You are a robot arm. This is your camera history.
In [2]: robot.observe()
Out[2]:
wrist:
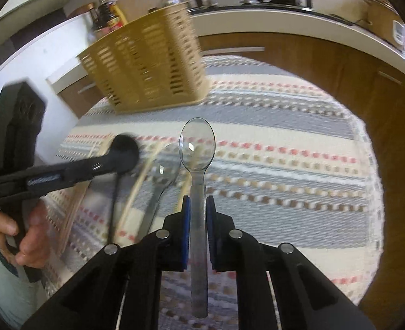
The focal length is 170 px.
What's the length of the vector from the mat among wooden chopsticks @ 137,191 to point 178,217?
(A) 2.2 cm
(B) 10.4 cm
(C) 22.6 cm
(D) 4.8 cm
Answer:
(B) 10.4 cm
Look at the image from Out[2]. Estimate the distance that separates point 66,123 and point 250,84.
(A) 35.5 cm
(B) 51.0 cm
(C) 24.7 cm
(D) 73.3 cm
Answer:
(D) 73.3 cm
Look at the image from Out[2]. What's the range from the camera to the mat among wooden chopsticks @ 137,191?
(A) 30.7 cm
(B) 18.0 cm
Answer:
(B) 18.0 cm
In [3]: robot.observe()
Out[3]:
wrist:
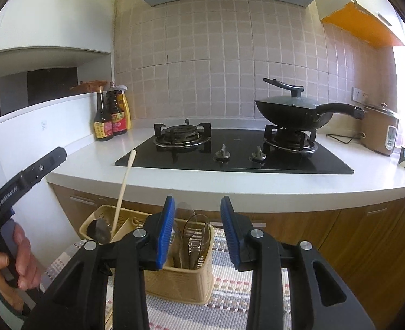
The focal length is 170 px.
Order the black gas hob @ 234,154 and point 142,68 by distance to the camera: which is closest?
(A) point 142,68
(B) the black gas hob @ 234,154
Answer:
(B) the black gas hob @ 234,154
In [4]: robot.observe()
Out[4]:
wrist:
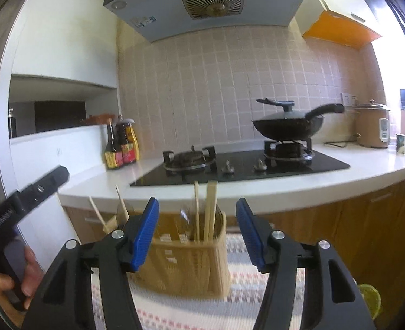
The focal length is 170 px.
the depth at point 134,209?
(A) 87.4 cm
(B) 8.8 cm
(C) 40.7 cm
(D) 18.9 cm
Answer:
(C) 40.7 cm
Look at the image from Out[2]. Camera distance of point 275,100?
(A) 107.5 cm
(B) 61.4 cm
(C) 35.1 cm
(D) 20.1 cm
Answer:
(D) 20.1 cm
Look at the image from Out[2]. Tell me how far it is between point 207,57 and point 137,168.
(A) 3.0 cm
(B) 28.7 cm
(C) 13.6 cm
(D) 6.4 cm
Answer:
(B) 28.7 cm
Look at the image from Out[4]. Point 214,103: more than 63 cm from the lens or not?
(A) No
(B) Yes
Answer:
(B) Yes
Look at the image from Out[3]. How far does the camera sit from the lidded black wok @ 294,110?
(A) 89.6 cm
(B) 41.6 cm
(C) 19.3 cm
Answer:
(B) 41.6 cm
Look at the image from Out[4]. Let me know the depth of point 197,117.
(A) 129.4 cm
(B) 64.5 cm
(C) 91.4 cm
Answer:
(C) 91.4 cm
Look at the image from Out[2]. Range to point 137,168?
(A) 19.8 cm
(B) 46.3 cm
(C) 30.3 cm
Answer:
(A) 19.8 cm
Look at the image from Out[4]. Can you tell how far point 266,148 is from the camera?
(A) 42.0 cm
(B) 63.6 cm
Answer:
(B) 63.6 cm
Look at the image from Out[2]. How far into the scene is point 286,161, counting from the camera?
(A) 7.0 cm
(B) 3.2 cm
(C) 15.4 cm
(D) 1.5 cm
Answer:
(C) 15.4 cm
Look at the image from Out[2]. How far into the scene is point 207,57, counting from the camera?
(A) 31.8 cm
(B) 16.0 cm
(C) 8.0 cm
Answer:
(A) 31.8 cm
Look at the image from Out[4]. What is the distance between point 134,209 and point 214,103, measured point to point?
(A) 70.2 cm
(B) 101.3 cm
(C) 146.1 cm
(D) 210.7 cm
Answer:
(A) 70.2 cm
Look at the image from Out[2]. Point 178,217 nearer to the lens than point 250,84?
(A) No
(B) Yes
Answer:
(B) Yes
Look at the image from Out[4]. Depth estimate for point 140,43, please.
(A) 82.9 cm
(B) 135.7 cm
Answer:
(A) 82.9 cm
